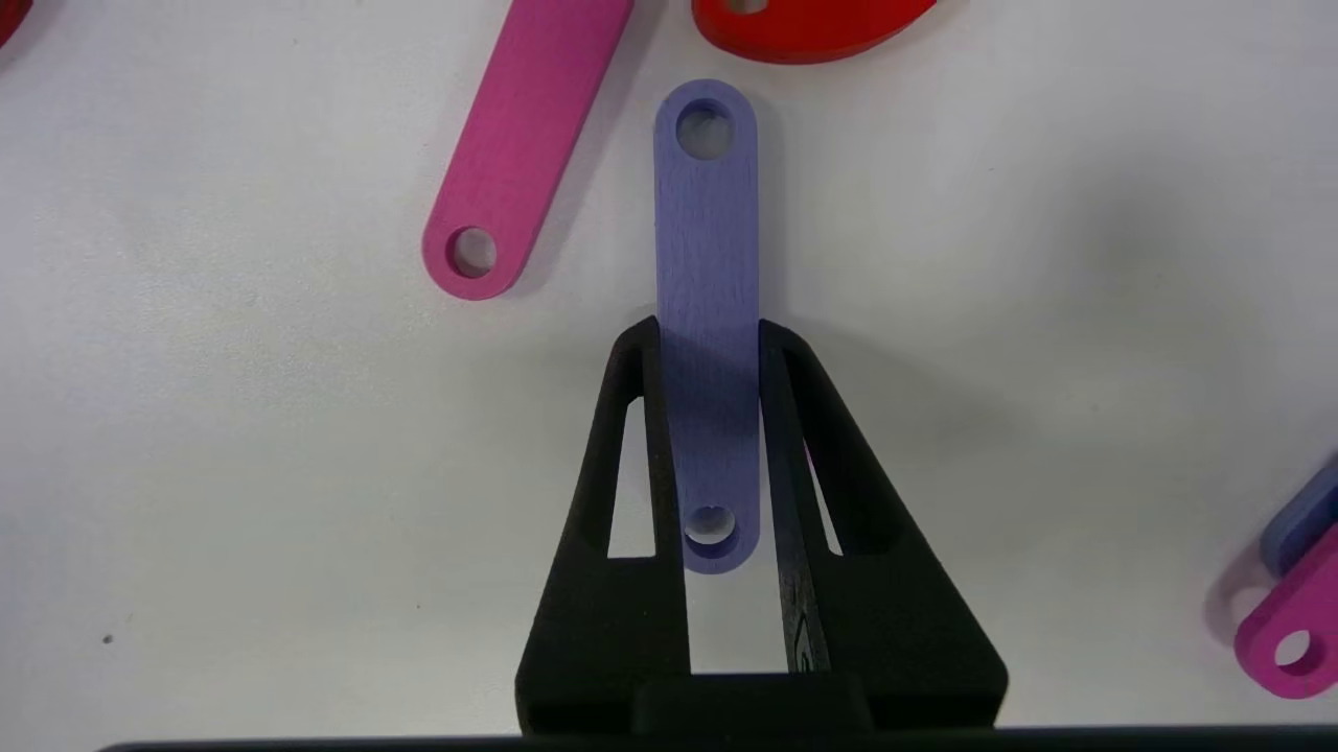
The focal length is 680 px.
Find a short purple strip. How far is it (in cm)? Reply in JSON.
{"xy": [708, 313], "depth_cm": 11.3}
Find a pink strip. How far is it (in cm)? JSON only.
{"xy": [524, 156], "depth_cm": 11.6}
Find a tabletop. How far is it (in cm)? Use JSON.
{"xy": [208, 469], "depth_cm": 13.0}
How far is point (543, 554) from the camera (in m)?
0.13
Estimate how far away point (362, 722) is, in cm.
13.9
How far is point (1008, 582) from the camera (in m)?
0.14
